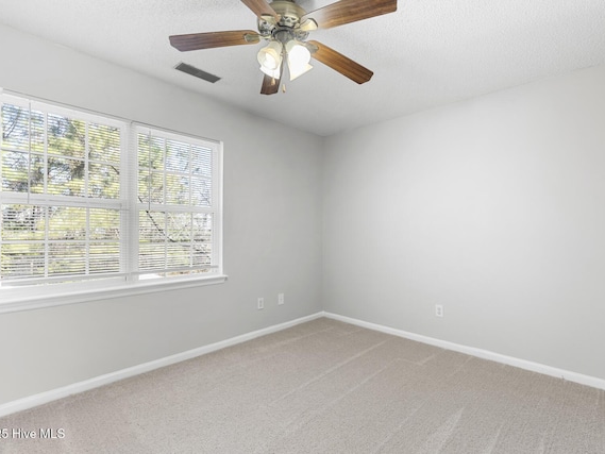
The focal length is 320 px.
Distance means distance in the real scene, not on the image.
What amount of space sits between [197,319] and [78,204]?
139 cm

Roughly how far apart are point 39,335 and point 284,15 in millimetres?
2527

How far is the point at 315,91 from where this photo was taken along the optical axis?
2967mm

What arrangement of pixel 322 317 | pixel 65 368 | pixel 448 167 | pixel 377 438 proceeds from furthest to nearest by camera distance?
pixel 322 317, pixel 448 167, pixel 65 368, pixel 377 438

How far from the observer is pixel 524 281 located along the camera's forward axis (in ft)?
9.01

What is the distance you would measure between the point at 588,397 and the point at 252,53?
3434 mm

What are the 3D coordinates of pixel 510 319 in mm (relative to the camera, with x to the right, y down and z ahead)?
(1839, 815, 2819)

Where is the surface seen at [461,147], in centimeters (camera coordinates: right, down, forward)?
(156, -78, 312)

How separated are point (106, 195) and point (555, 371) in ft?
12.6

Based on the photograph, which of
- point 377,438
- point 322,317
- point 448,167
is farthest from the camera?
point 322,317

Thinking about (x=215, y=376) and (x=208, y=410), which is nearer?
(x=208, y=410)

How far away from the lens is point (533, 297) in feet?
8.87

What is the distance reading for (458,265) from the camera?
10.3 ft

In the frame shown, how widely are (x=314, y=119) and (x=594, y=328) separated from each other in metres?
3.16

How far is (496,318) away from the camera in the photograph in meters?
2.90

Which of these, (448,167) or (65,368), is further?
(448,167)

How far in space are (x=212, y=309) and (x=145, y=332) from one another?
0.63m

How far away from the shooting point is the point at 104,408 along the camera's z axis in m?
2.16

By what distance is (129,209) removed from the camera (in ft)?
8.82

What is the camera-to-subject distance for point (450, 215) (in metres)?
3.21

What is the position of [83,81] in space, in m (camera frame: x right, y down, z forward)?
(-1.61, -1.07, 2.43)

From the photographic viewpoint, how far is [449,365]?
2.80m

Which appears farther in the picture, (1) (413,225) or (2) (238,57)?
(1) (413,225)
